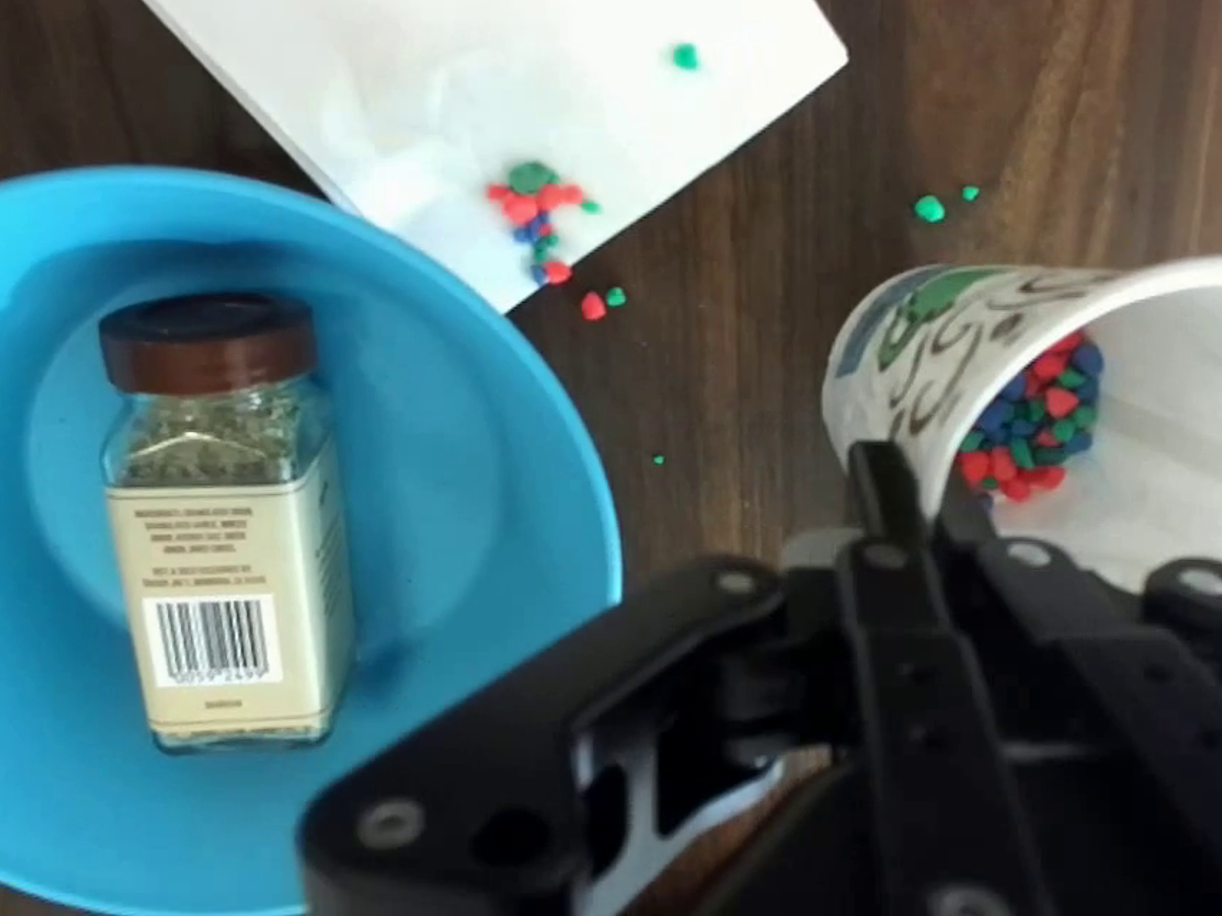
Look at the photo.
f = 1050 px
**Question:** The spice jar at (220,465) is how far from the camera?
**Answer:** Around 9.1 inches.

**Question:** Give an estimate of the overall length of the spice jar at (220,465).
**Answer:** I make the spice jar at (220,465) about 4.3 inches.

